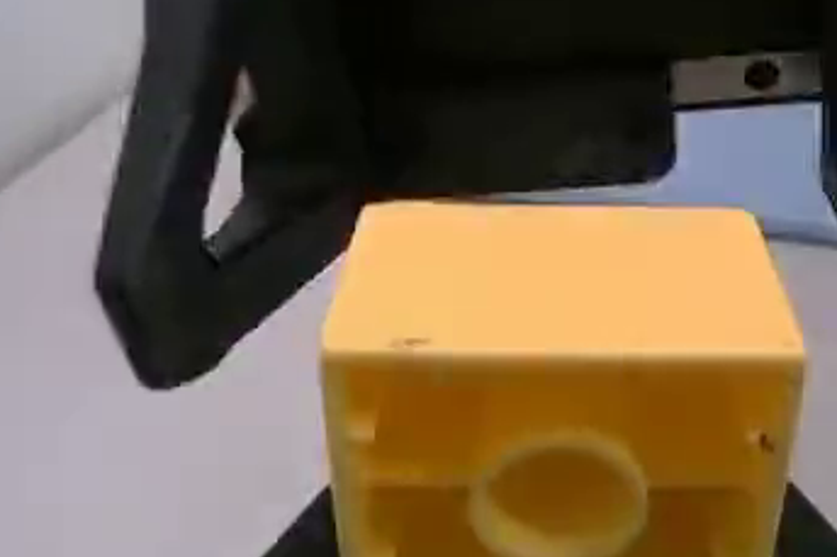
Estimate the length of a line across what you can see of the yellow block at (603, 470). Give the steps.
True size ≈ 3.3 cm
Edge pixels: (329, 470), (789, 470)
Size in the image = 789 - 329 = 460 px
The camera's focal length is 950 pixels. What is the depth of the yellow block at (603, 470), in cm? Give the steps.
Distance = focal length × true size / size in the image = 950 × 3.3 / 460 = 6.8 cm
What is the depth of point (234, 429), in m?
0.400
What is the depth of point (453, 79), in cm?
16.2
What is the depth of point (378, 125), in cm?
16.3
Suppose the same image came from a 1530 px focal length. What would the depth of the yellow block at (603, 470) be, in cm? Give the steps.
Distance = focal length × true size / size in the image = 1530 × 3.3 / 460 = 11.0 cm
